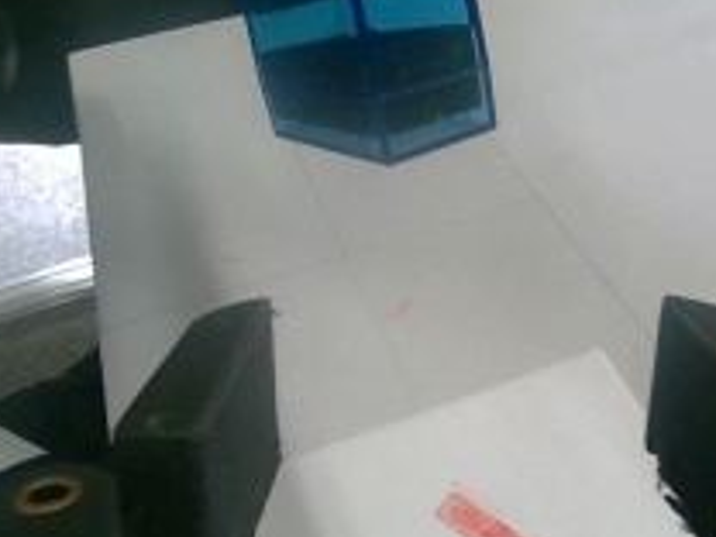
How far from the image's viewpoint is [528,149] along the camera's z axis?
1.194 ft

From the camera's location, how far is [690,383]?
89 mm

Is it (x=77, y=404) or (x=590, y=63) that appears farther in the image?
(x=590, y=63)

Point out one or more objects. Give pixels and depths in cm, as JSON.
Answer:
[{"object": "small red imprint", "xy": [490, 531], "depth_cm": 22.6}]

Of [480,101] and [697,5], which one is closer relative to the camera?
[480,101]

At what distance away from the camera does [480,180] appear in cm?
35.1

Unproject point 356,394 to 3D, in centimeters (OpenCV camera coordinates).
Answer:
(0.0, 4.6, 27.2)

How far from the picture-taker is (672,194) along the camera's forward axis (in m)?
0.327

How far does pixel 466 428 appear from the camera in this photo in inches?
10.04

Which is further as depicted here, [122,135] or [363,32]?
[122,135]

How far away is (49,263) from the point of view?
4.452ft

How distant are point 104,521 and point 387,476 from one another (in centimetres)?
19.3

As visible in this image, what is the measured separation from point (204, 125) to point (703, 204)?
0.841 ft

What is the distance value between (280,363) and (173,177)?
140 millimetres

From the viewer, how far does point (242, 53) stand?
0.464 metres

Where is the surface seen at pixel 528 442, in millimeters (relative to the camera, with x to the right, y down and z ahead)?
(58, 59, 248)

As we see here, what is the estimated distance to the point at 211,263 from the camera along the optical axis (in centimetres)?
33.4

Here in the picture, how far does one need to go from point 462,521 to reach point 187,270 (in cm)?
16.8
